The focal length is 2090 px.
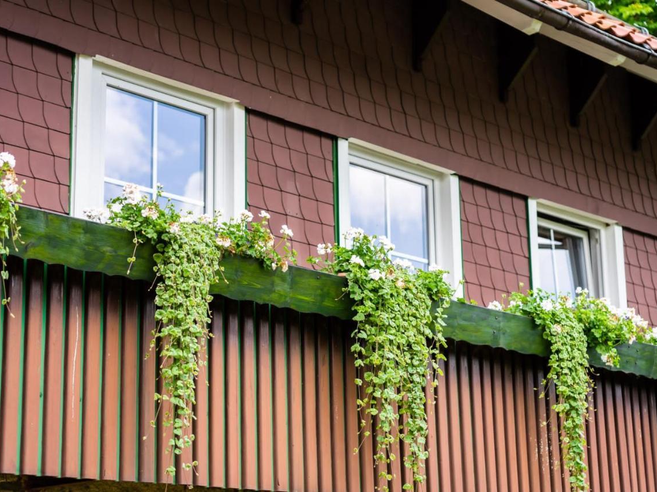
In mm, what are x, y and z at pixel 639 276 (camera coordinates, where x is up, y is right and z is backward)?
(-299, 3076, -20613)

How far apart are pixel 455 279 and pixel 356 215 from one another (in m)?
1.16

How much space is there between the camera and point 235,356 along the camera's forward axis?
12334mm

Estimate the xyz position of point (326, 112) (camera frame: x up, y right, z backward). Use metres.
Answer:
(1.04, -0.02, -16.20)

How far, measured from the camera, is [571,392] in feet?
49.5

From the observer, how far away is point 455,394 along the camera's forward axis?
14.4m

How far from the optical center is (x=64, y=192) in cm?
1327

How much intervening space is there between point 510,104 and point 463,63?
878 mm

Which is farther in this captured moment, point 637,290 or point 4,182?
point 637,290

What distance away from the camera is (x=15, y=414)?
34.4ft

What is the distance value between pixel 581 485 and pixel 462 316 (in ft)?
5.12

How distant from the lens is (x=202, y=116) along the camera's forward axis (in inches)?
601

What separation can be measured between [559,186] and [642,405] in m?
3.14

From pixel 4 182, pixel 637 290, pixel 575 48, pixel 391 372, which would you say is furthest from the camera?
pixel 637 290

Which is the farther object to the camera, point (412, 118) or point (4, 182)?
point (412, 118)

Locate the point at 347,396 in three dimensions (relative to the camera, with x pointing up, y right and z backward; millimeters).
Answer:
(-961, 122, -13346)

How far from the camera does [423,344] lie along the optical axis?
44.2 ft

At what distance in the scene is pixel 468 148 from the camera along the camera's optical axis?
18107mm

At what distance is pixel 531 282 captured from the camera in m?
18.6

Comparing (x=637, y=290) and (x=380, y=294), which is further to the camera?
(x=637, y=290)

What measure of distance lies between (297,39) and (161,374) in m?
5.31

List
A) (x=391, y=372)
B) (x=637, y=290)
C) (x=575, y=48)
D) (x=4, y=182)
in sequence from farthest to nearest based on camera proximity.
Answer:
(x=637, y=290) → (x=575, y=48) → (x=391, y=372) → (x=4, y=182)

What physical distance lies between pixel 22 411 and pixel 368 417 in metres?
3.40
